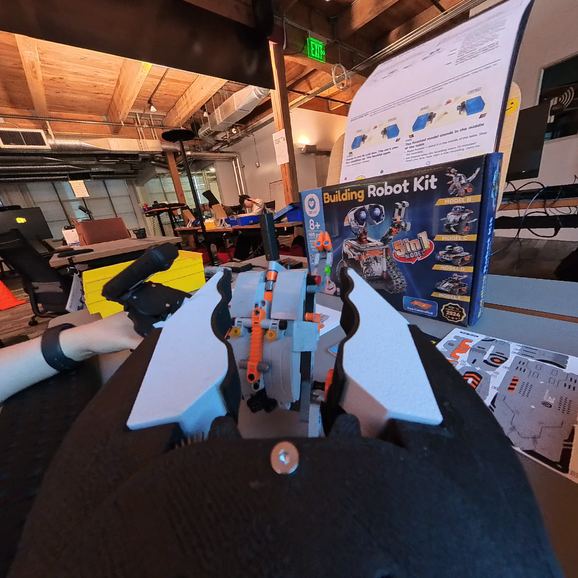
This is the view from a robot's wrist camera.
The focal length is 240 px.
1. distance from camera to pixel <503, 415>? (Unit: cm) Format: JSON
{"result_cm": 21.5}
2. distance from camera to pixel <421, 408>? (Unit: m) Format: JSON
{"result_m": 0.063}
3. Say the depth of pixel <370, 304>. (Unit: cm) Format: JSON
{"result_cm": 10.0}
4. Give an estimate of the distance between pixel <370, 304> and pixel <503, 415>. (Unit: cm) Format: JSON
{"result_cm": 22.1}
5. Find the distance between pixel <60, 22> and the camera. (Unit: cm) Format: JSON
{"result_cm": 205.5}
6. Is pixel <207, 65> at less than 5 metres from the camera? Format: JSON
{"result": true}
